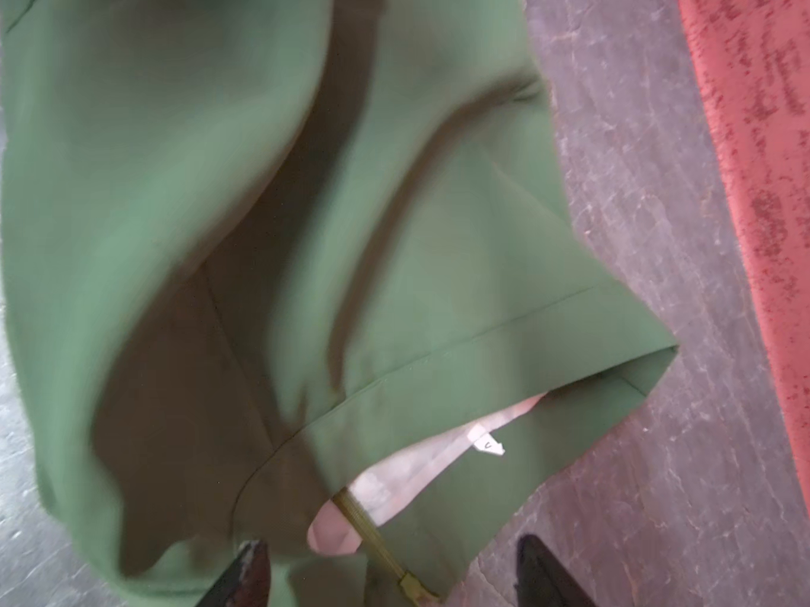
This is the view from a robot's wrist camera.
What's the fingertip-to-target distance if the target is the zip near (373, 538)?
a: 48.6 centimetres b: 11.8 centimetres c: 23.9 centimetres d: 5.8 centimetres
b
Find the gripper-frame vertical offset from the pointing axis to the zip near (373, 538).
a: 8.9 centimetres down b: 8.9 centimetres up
a
